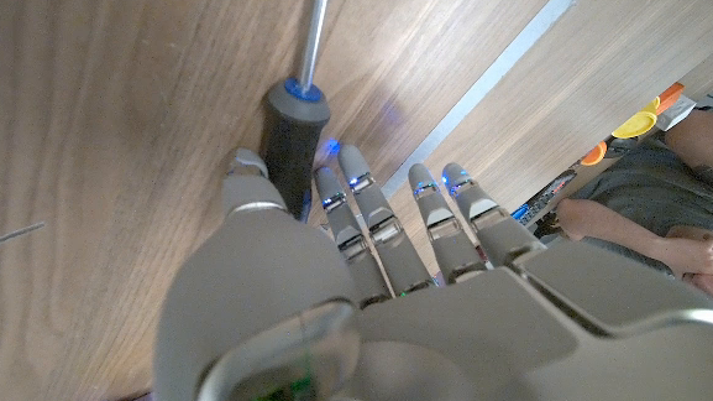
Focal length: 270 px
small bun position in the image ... Not in the image
the screwdriver at (294, 112) z distance from camera ... 104 millimeters
